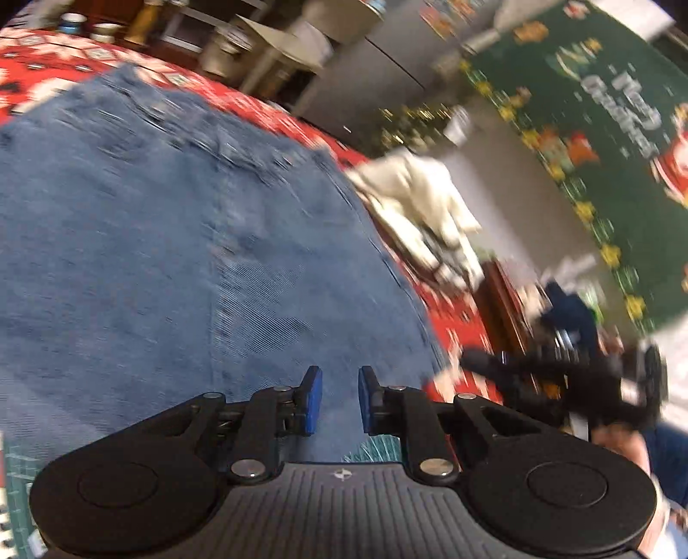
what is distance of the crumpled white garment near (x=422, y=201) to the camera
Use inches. 16.9
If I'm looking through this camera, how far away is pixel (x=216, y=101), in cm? 33.6
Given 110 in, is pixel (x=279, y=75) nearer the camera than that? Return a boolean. true
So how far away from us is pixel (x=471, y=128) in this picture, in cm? 130.6
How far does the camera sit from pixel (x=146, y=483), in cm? 4.7
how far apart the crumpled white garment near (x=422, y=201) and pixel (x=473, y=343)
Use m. 0.232
